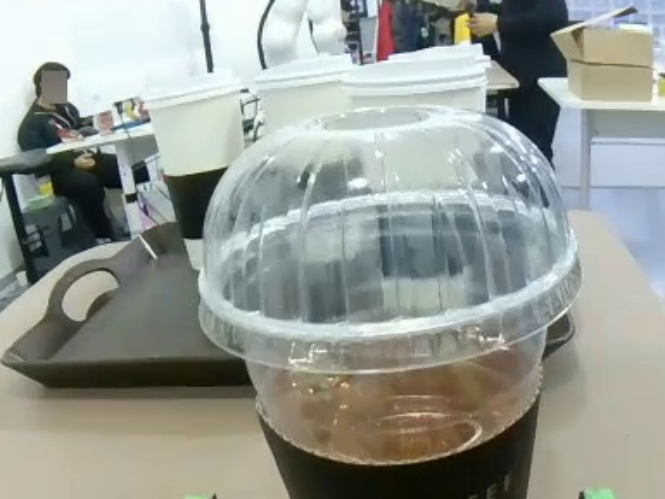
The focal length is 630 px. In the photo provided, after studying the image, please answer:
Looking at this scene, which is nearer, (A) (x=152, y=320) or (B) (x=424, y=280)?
(B) (x=424, y=280)

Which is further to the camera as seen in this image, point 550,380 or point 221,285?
point 550,380

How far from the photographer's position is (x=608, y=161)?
3878 millimetres

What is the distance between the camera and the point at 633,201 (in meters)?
3.390

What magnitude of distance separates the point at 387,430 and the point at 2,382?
410mm

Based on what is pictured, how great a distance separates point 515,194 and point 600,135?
1465 mm

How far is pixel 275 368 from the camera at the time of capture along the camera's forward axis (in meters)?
0.131

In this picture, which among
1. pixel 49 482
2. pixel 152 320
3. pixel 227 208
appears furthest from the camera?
pixel 152 320

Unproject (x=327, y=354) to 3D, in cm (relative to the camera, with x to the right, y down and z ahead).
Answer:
(-0.1, 1.9, 11.5)

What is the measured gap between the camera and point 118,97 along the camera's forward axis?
208.1 centimetres

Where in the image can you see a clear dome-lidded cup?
[394, 418]

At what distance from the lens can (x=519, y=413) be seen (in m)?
0.137

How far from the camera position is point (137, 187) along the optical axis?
2351 mm

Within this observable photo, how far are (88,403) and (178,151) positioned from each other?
0.738 ft

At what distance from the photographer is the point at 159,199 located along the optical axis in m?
2.533

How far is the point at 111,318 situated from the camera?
0.496 m

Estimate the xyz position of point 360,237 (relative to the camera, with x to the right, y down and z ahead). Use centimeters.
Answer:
(0.5, -0.2, 12.3)

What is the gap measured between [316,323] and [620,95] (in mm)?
1498
